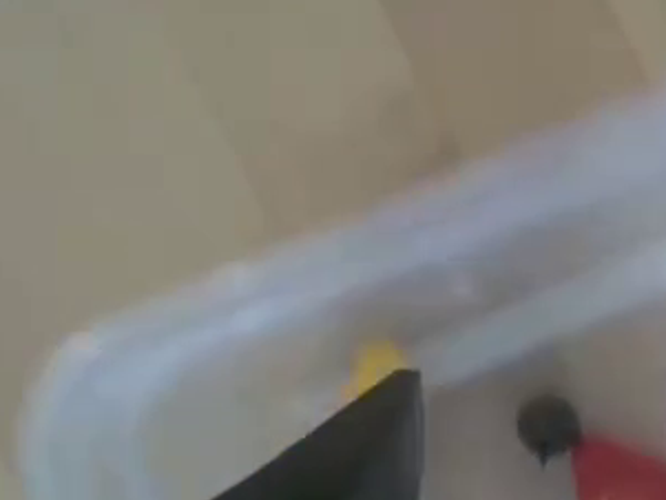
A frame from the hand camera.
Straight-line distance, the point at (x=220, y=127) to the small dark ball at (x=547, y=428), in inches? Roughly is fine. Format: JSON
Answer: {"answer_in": 4}
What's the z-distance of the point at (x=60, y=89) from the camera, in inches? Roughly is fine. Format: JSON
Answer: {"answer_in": 8}
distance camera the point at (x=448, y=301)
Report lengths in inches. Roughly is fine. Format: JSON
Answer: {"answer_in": 7}
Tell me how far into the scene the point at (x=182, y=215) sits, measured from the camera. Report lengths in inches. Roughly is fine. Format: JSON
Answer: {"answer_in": 7}
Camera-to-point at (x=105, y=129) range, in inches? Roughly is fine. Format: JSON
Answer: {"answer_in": 7}
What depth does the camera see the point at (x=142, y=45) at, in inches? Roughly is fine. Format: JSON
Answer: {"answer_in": 7}
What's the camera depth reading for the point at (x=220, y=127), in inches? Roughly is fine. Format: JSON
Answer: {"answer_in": 7}
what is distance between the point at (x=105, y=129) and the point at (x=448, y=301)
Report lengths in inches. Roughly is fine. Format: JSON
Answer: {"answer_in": 4}
